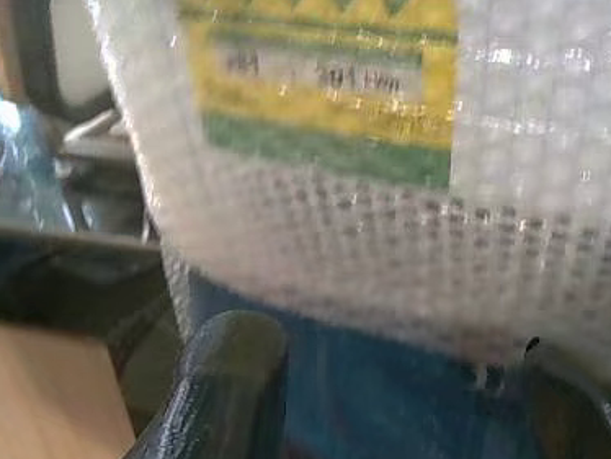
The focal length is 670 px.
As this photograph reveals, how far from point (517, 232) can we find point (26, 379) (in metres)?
0.480

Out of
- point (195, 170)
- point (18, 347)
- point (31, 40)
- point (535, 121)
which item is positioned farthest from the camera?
point (18, 347)

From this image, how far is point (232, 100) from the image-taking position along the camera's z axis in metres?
0.198

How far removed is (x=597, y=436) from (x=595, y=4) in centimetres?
10.9

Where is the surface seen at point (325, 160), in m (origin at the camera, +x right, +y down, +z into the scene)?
(0.006, -0.020, 0.196)

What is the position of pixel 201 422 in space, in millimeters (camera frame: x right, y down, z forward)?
(-10, 19, 67)

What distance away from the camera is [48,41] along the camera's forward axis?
347 millimetres

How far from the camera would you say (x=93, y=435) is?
578 millimetres

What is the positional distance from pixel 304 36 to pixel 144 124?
74mm

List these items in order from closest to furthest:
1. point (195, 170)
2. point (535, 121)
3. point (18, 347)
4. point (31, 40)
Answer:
point (535, 121) → point (195, 170) → point (31, 40) → point (18, 347)

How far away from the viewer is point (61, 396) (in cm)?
55.1

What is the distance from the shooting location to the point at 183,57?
0.645 feet

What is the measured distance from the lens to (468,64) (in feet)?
0.529

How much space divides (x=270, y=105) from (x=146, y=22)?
42 mm

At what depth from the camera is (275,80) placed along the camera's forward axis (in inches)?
7.32

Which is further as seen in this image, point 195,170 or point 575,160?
point 195,170

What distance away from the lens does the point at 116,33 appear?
0.204m

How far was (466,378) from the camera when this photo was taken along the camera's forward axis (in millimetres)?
238

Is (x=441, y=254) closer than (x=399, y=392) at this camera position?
Yes

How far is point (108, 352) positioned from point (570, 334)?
1.162 ft

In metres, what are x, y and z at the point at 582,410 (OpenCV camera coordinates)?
(0.033, 0.021, 0.075)

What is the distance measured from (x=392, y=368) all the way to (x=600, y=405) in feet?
0.602
